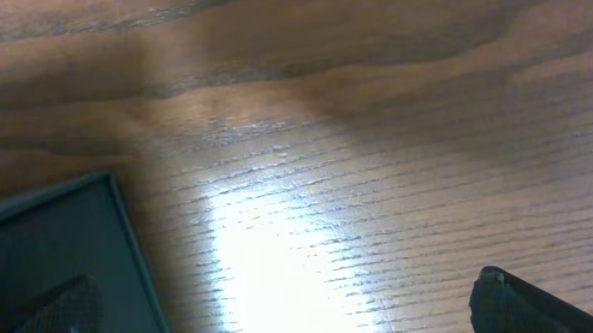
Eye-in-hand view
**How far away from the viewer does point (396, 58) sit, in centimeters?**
14 cm

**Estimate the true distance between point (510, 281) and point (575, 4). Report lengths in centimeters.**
10 cm

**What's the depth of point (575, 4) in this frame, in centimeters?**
13 cm

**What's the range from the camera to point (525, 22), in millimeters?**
133 mm

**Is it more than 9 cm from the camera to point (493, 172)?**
yes

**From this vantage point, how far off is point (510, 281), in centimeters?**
8 cm

